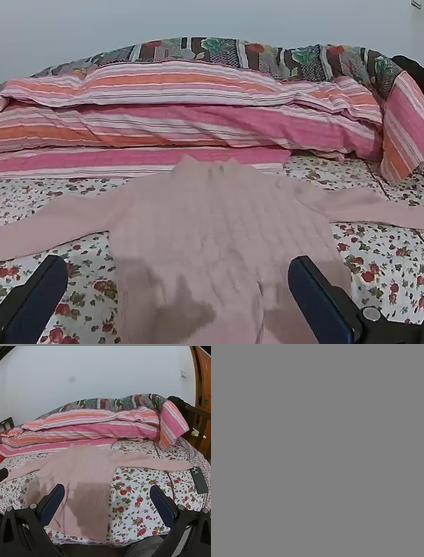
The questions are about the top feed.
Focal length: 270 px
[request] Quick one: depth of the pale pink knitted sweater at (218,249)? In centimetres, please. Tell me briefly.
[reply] Approximately 38.6 cm.
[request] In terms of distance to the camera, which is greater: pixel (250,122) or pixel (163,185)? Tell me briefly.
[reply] Probably pixel (250,122).
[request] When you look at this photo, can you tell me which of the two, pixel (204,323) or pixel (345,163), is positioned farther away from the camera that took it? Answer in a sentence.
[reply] The farther one is pixel (345,163).
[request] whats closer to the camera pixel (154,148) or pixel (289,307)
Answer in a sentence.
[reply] That would be pixel (289,307).
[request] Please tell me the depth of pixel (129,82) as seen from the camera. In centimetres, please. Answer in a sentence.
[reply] I'd estimate 58.8 cm.
